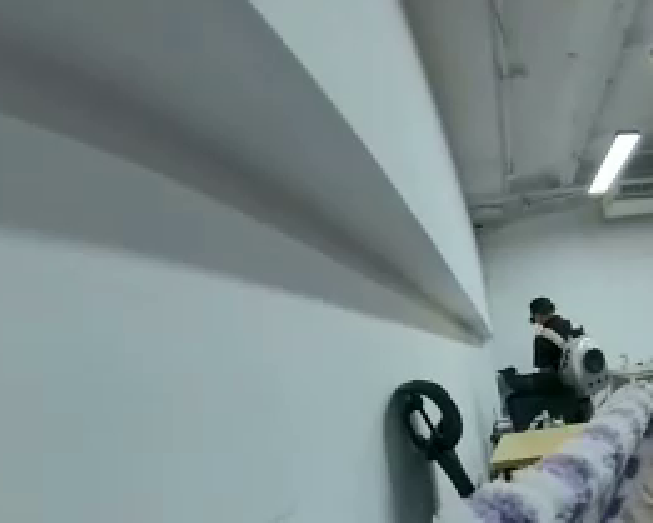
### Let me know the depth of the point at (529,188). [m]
4.592 meters

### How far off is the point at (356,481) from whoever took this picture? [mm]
671 millimeters

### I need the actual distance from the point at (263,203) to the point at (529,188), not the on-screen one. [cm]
485.8 centimeters

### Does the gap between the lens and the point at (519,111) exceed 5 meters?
no

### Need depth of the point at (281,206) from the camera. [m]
0.616 meters

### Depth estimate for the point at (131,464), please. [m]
0.327 meters

